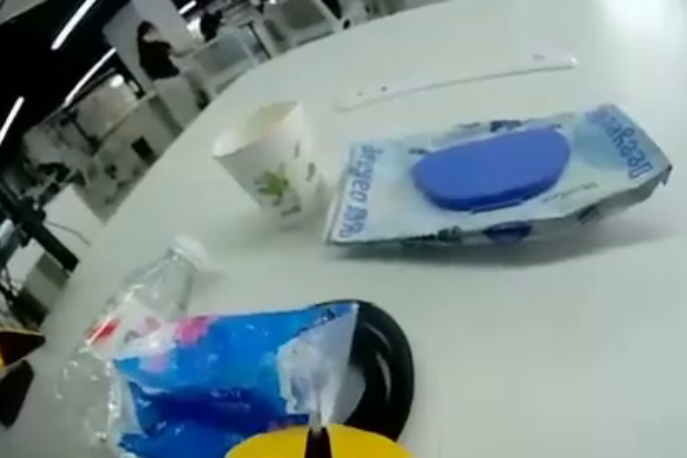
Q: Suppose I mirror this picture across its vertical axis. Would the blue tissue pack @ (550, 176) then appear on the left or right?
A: left
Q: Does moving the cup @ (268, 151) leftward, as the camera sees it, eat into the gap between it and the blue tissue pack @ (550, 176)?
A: no
